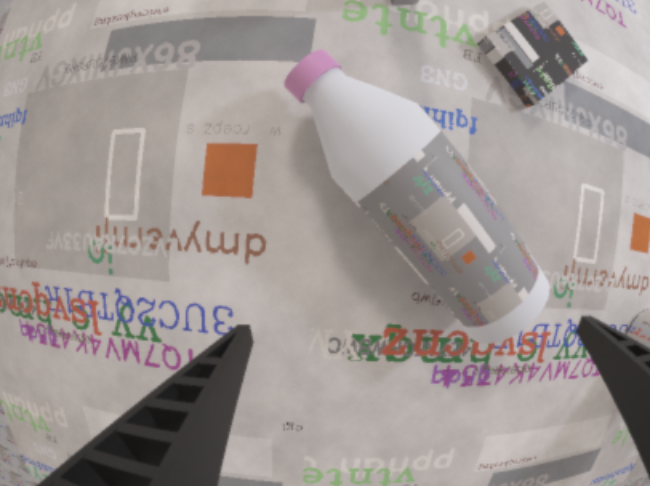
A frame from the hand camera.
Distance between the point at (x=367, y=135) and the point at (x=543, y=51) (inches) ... 7 inches
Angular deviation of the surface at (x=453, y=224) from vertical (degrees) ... 81°
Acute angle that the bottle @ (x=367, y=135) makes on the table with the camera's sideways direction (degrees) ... 47°
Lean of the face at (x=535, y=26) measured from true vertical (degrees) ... 90°
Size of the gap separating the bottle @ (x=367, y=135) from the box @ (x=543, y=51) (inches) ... 3 inches
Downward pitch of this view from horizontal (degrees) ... 84°
